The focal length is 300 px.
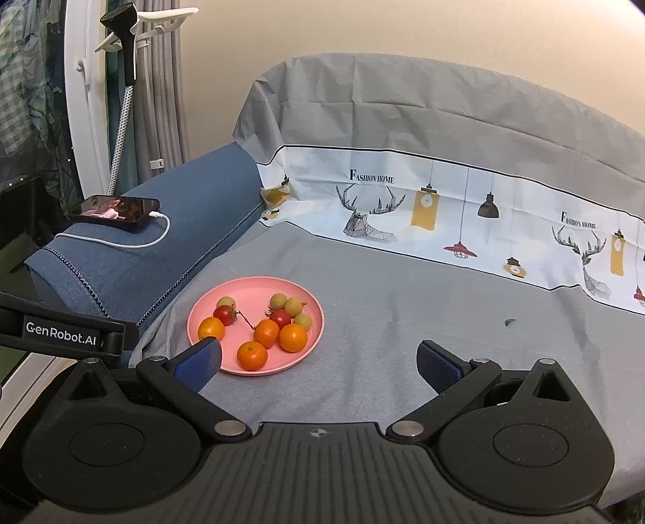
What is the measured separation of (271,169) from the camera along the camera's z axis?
2.349ft

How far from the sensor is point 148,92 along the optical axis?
679 mm

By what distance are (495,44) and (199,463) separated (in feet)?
3.361

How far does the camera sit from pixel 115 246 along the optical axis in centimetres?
34.3

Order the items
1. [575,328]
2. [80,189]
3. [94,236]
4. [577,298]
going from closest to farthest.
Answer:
[94,236]
[575,328]
[577,298]
[80,189]

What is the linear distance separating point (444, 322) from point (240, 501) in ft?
1.570

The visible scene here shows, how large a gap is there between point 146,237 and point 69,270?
0.130 meters

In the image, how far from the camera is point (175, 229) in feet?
1.461

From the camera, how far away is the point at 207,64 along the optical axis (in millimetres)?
871

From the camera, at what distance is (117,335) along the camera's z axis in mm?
126

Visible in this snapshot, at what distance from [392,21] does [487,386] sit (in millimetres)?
971

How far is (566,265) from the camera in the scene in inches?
21.62

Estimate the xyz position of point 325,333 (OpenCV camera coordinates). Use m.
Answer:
(0.008, 0.094, 0.443)

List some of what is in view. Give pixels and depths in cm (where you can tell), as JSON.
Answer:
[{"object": "pink plate", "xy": [246, 290], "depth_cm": 49.2}, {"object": "printed white cloth", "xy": [444, 217], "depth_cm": 70.8}, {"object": "blue sofa armrest", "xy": [161, 250]}, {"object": "small dark scrap", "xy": [509, 321], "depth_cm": 45.5}, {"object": "phone", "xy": [117, 208], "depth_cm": 38.7}]

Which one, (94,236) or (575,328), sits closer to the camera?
(94,236)

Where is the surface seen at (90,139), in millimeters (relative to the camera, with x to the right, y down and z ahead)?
(-870, -496, 818)

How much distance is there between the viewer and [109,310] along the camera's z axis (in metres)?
0.319

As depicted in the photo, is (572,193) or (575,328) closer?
(575,328)
